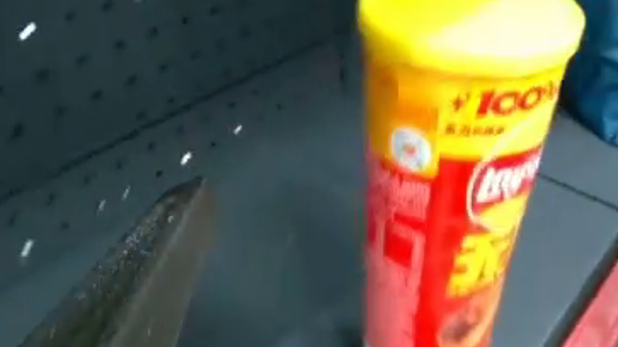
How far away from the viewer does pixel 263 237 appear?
1.182 feet

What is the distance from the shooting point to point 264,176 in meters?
0.407

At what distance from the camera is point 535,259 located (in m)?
0.338

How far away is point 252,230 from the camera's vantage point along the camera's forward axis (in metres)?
0.366

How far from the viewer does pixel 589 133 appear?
0.457m

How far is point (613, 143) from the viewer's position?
1.454 ft

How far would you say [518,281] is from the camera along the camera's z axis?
325 millimetres

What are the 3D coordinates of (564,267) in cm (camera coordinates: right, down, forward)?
(16.3, 5.9, 33.2)

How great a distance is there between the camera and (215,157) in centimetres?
42.2

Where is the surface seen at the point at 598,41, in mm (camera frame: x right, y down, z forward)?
(253, -116, 468)

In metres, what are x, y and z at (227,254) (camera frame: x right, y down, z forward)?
(-0.049, 0.051, 0.352)

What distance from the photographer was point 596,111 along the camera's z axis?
0.470 metres

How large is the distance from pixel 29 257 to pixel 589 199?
0.371 m
